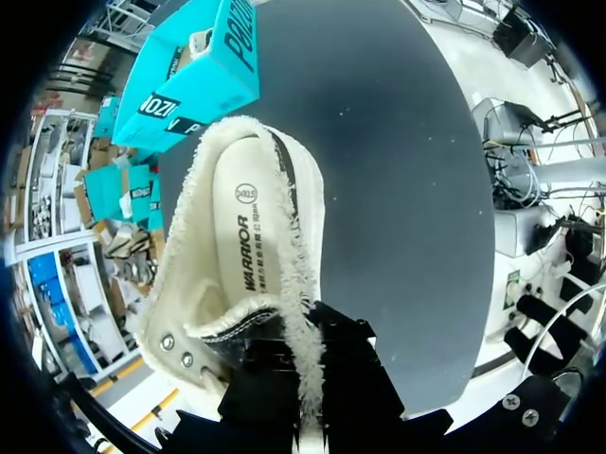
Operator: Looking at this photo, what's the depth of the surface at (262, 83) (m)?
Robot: 0.293 meters
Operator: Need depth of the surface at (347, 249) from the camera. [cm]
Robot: 29.8 centimeters
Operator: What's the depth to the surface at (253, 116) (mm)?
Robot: 304 millimeters
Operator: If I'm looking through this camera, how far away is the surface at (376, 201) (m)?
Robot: 0.280 meters
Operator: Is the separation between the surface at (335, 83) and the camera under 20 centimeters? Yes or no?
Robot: no
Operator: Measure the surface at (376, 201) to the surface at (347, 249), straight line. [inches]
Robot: 3.3 inches
